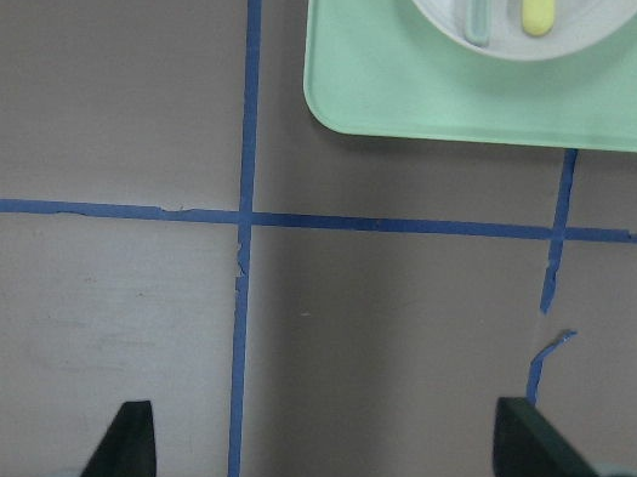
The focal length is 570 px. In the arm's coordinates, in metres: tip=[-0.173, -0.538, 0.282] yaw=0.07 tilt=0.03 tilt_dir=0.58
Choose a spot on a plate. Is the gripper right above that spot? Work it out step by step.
Plate: at (591, 12)
Where the gripper would land: (295, 258)
Gap right in the image ≈ 0.207 m
Gap up in the image ≈ 0.171 m
Image right, in the arm's axes = (cos(yaw), sin(yaw)) = (cos(0.07), sin(0.07)) = (0.998, 0.070)
Image up, in the arm's axes = (-sin(yaw), cos(yaw)) = (-0.070, 0.998)
Move = gap right × image right + gap up × image up = 0.207 × (0.998, 0.070) + 0.171 × (-0.070, 0.998) = (0.195, 0.185) m
Goal = tip + move = (-0.173, -0.538) + (0.195, 0.185) = (0.022, -0.353) m
Distance to move = √(0.195² + 0.185²) = 0.269 m
Lined up (within 0.02 m)? 0.269 ≥ 0.02, so no
